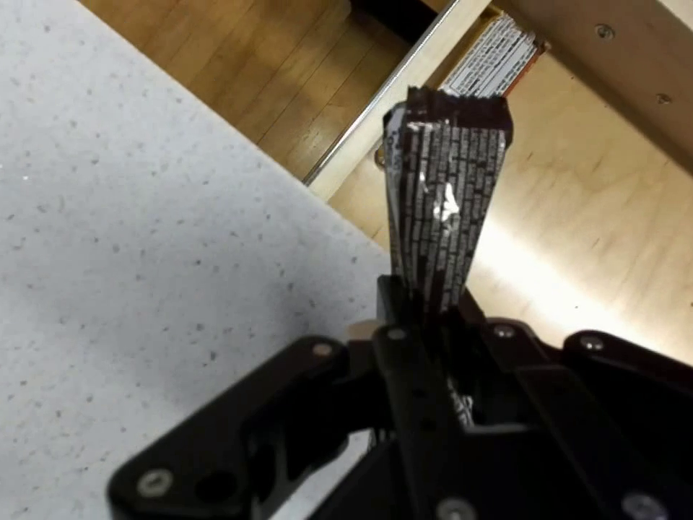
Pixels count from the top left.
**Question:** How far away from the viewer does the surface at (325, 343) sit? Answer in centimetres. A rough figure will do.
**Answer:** around 12cm

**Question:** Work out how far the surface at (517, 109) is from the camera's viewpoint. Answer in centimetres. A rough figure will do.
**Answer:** around 36cm

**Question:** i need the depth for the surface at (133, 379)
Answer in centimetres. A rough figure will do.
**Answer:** around 20cm

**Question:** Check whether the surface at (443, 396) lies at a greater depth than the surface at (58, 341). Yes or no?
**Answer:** no

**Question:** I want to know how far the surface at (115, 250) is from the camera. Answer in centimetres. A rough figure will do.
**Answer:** around 20cm

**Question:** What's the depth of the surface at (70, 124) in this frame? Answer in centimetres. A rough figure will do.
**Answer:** around 19cm

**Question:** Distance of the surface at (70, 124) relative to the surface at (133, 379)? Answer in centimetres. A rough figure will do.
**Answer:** around 10cm

